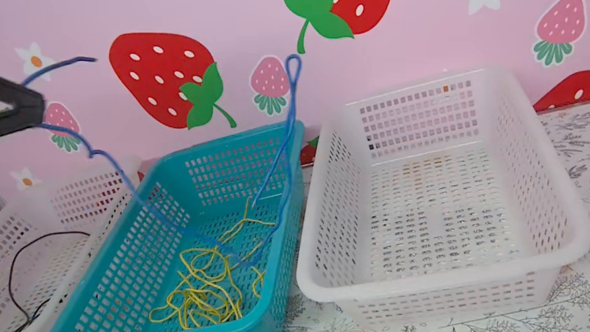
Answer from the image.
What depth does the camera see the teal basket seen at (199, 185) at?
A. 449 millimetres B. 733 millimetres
B
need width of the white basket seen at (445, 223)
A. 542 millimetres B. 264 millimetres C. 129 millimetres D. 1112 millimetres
B
